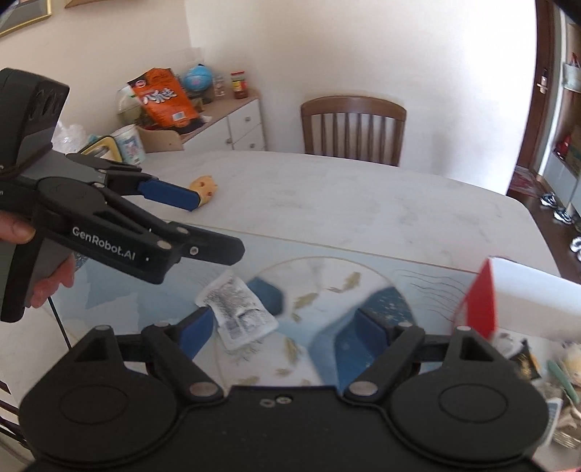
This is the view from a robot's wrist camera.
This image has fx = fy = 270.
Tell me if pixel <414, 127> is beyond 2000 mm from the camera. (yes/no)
no

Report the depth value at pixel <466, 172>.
Looks like 104.4 cm.

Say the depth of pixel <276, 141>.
Roughly 131.9 cm.

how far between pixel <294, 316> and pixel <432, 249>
Best guess: 24.3 cm.

